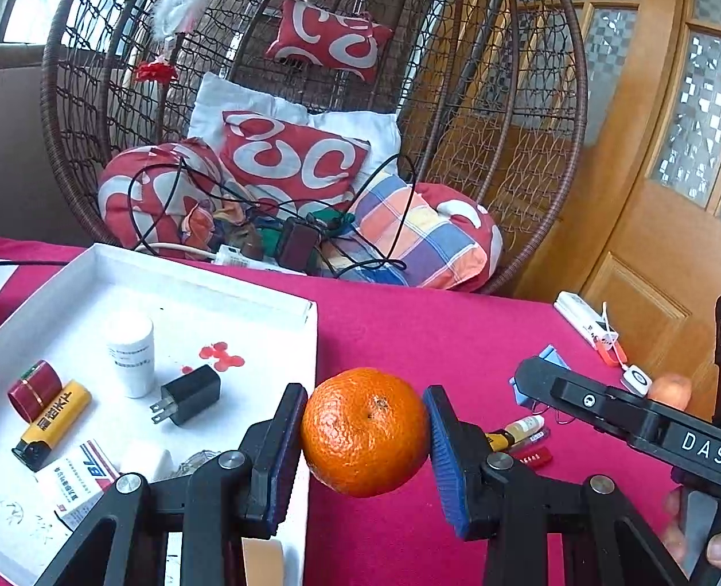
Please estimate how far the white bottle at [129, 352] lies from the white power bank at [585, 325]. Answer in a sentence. As the crow flies, the white bottle at [129, 352] to the white power bank at [585, 325] is 0.708 m.
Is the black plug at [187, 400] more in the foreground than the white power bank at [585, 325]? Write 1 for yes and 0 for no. 1
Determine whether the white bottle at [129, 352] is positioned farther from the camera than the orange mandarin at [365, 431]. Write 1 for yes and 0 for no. 1
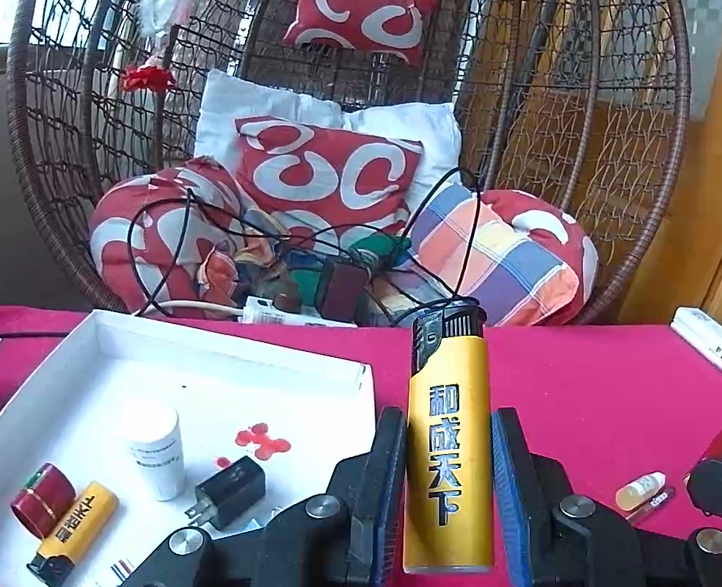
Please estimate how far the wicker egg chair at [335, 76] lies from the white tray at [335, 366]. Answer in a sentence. As the crow flies, the wicker egg chair at [335, 76] to the white tray at [335, 366] is 0.829 m.
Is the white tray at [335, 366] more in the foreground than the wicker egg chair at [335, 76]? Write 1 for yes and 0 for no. 1
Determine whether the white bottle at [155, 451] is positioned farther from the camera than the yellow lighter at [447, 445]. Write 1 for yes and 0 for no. 1
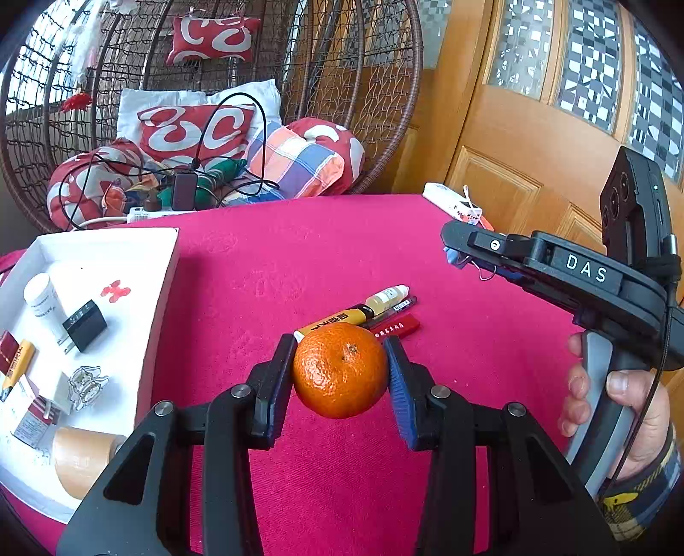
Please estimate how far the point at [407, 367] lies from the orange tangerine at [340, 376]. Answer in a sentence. As the crow flies, the point at [407, 367] to the orange tangerine at [340, 376] is 0.025 m.
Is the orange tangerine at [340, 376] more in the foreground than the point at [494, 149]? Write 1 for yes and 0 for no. 1
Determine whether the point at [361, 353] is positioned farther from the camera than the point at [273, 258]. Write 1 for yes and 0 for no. 0
